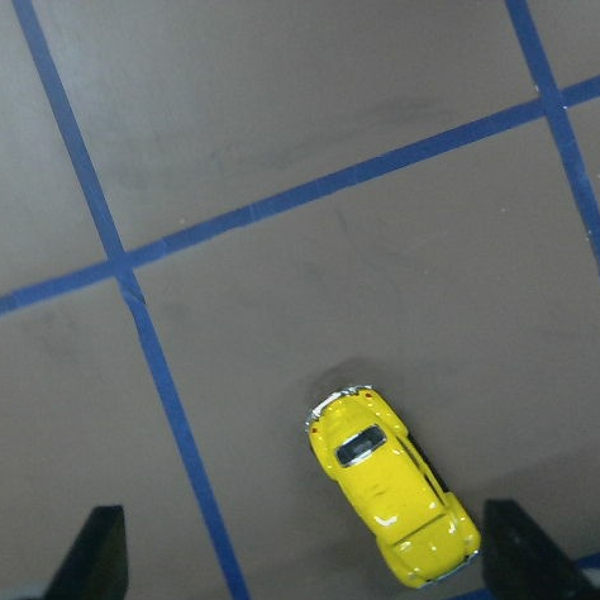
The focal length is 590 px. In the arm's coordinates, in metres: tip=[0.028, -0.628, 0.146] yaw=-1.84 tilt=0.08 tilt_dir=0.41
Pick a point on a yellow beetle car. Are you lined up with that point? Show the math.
Yellow beetle car: at (427, 537)
Where the gripper would land: (295, 402)
Error right in the image ≈ 0.062 m
Error up in the image ≈ -0.061 m
Image right, in the arm's axes = (cos(yaw), sin(yaw)) = (cos(-1.84), sin(-1.84)) = (-0.266, -0.964)
Image up, in the arm's axes = (-sin(yaw), cos(yaw)) = (0.964, -0.266)
Move = error right × image right + error up × image up = 0.062 × (-0.266, -0.964) + (-0.061) × (0.964, -0.266) = (-0.075, -0.044) m
Goal = tip + move = (0.028, -0.628) + (-0.075, -0.044) = (-0.047, -0.672) m
Distance to move = √((-0.075)² + (-0.044)²) = 0.087 m
Lined up (within 0.02 m)? 0.087 ≥ 0.02, so no
